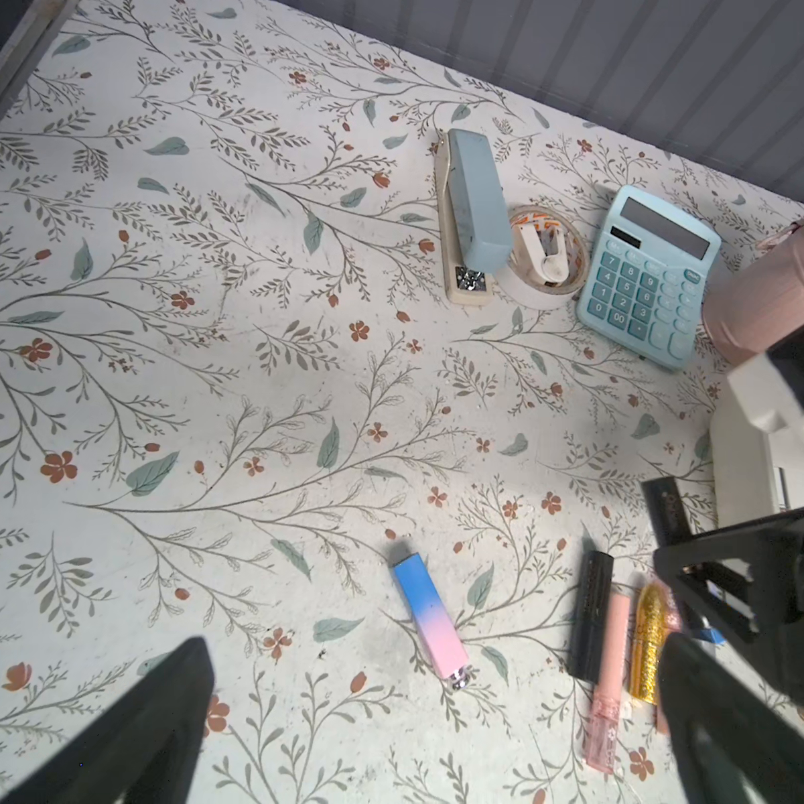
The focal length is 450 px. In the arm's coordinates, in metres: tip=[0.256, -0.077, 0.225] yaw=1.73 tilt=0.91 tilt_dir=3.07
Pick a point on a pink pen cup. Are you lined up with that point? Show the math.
Pink pen cup: at (782, 291)
Going straight down, the gripper lands at: (336, 627)
Gap right in the picture ~ 0.355 m
Gap up in the picture ~ 0.244 m
Picture right, in the arm's axes = (cos(yaw), sin(yaw)) = (cos(1.73), sin(1.73)) = (-0.159, 0.987)
Picture up, in the arm's axes = (-sin(yaw), cos(yaw)) = (-0.987, -0.159)
Move = gap right * picture right + gap up * picture up = 0.355 * (-0.159, 0.987) + 0.244 * (-0.987, -0.159) = (-0.297, 0.312) m
Goal = tip + move = (0.256, -0.077) + (-0.297, 0.312) = (-0.041, 0.235) m
Length of the move = sqrt((-0.297)**2 + 0.312**2) = 0.431 m
Lined up (within 0.02 m)? 0.431 >= 0.02, so no
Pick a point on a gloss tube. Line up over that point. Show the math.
Gloss tube: at (434, 624)
Going straight down, the gripper lands at: (336, 627)
Gap right in the picture ~ 0.058 m
Gap up in the picture ~ 0.002 m
Picture right, in the arm's axes = (cos(yaw), sin(yaw)) = (cos(1.73), sin(1.73)) = (-0.159, 0.987)
Picture up, in the arm's axes = (-sin(yaw), cos(yaw)) = (-0.987, -0.159)
Move = gap right * picture right + gap up * picture up = 0.058 * (-0.159, 0.987) + 0.002 * (-0.987, -0.159) = (-0.011, 0.057) m
Goal = tip + move = (0.256, -0.077) + (-0.011, 0.057) = (0.245, -0.020) m
Length of the move = sqrt((-0.011)**2 + 0.057**2) = 0.058 m
Lined up before the move (within 0.02 m)? 0.058 >= 0.02, so no
